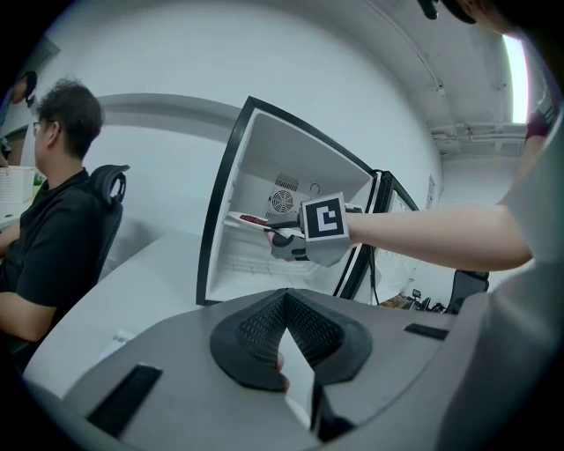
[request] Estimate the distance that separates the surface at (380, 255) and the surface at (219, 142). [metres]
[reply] About 0.954 m
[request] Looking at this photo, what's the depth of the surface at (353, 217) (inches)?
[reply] About 6.8 in
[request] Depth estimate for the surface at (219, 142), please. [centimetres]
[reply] About 66.0 cm
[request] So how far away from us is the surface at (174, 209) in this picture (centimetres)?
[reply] About 65.5 cm
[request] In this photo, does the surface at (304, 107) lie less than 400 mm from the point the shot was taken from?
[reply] No
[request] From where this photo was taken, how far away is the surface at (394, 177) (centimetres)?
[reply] About 32.1 cm
